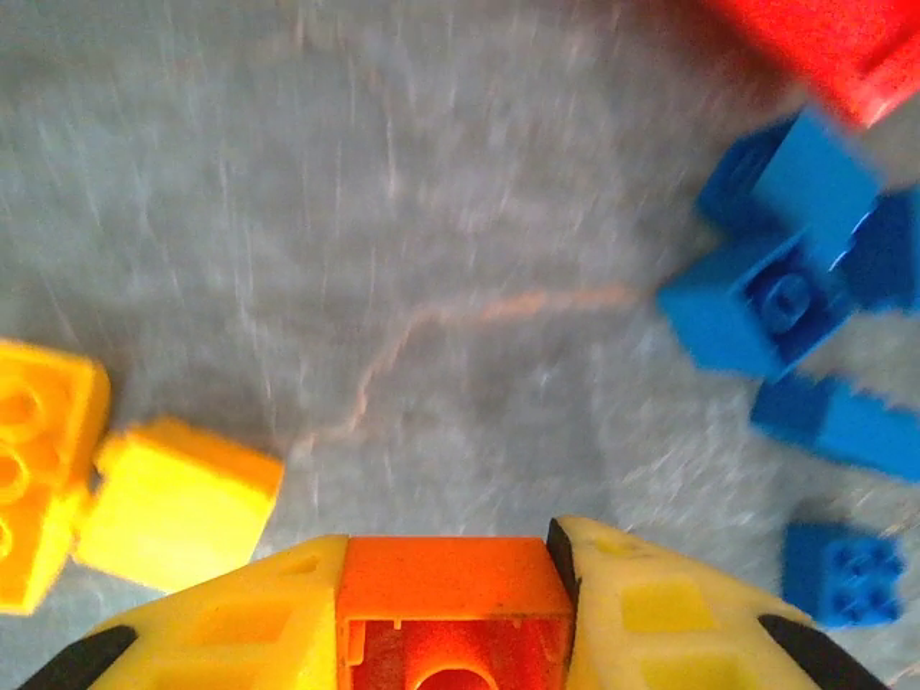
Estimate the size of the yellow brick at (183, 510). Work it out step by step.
Real size ≈ 3.9 cm
Endpoints: (102, 483), (258, 535)
Size in pixels = √((258 - 102)² + (535 - 483)²) = 164 px
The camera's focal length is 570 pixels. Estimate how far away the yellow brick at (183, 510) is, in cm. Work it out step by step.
Depth = focal length × real size / size in pixels = 570 × 3.9 / 164 = 13.6 cm
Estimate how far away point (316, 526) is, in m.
0.177
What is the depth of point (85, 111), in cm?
15.9
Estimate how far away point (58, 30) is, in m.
0.157
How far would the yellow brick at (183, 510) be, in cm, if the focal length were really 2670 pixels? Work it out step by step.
Depth = focal length × real size / size in pixels = 2670 × 3.9 / 164 = 63.5 cm
